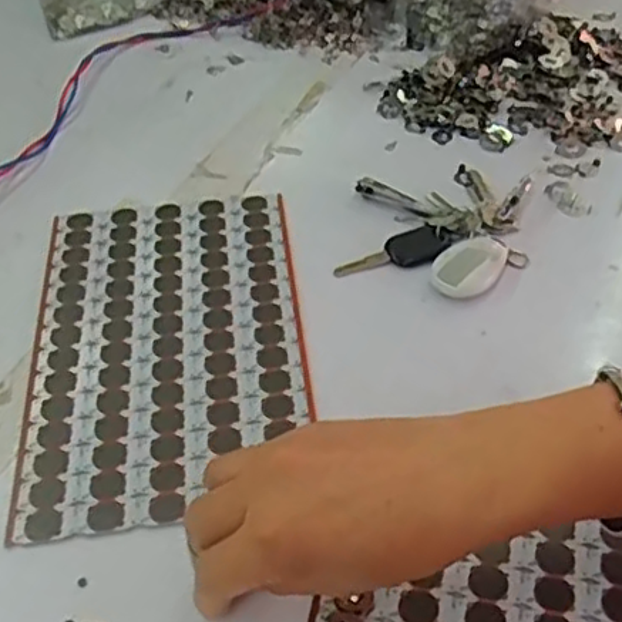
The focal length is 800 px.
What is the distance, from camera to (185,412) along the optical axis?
0.443 meters

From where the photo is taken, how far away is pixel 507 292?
1.625 feet

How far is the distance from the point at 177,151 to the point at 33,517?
1.044ft

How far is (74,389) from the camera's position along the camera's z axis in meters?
0.458

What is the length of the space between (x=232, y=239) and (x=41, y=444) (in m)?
0.185

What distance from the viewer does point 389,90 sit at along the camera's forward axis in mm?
666

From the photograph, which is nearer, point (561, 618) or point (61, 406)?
point (561, 618)

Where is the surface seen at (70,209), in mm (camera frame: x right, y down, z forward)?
(-169, -71, 575)

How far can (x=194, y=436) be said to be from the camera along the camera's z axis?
43.2 cm

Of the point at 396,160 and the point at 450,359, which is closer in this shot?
the point at 450,359

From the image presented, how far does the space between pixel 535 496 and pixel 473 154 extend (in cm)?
35.6

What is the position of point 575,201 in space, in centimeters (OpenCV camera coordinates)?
(18.6, -7.7, 55.5)

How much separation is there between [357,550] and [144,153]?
16.30 inches

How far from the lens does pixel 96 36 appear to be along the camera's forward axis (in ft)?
2.441

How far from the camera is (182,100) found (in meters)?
0.674

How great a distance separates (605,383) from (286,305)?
0.221 m

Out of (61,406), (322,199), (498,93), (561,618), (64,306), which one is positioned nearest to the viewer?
(561,618)

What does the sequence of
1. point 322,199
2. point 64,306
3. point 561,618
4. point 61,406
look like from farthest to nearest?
point 322,199, point 64,306, point 61,406, point 561,618

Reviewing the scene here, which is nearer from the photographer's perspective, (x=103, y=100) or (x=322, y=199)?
(x=322, y=199)

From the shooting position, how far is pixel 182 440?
1.414ft

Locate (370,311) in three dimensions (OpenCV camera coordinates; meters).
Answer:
(0.037, 0.000, 0.495)

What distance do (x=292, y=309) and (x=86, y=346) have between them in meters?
0.124

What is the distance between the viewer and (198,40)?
74.1 cm
